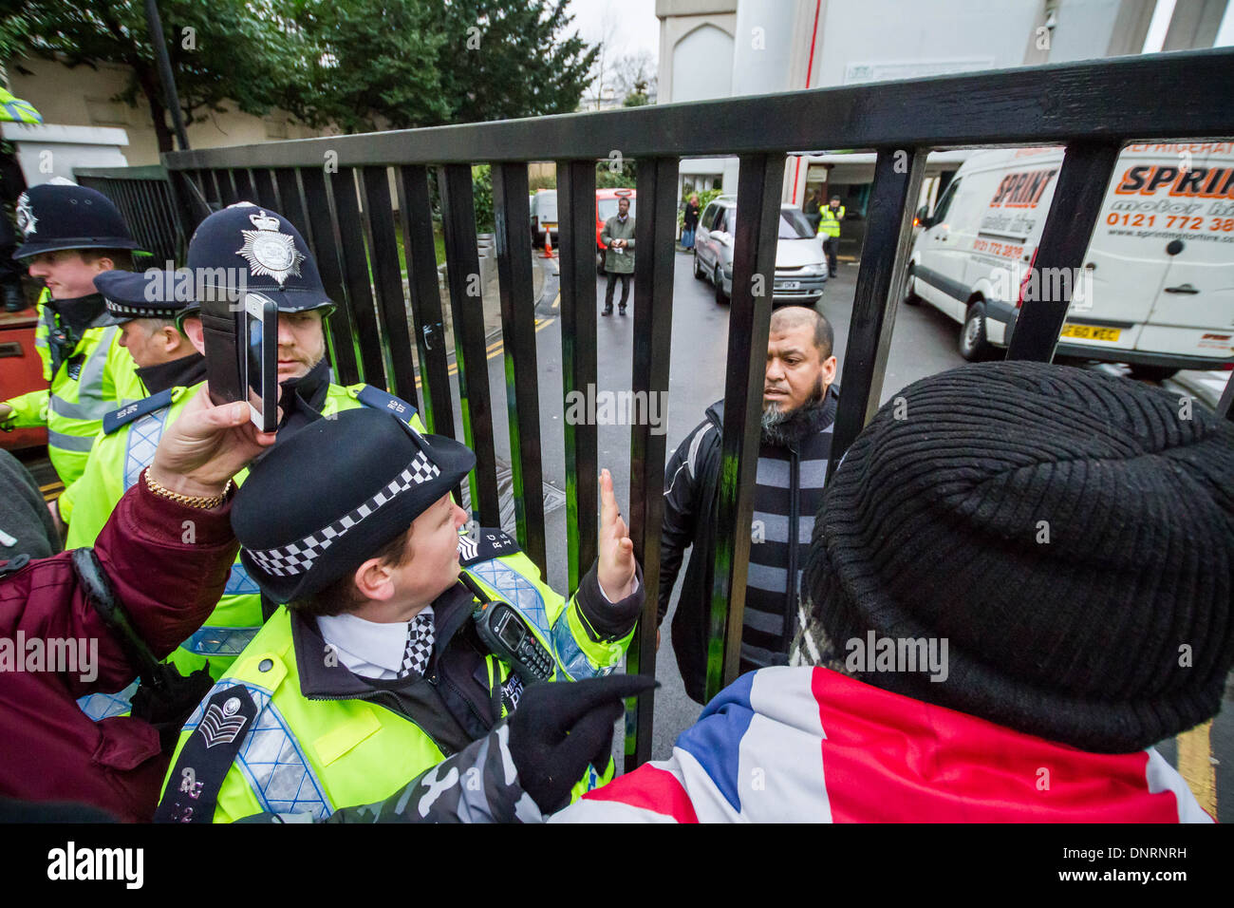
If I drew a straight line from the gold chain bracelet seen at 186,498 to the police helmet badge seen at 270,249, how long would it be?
41.7cm
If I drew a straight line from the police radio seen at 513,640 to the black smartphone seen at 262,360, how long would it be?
36.1cm
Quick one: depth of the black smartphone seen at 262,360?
59.5cm
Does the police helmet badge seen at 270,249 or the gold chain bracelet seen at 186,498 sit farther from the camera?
the police helmet badge
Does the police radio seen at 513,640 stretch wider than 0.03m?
yes
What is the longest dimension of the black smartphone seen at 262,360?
11.7cm
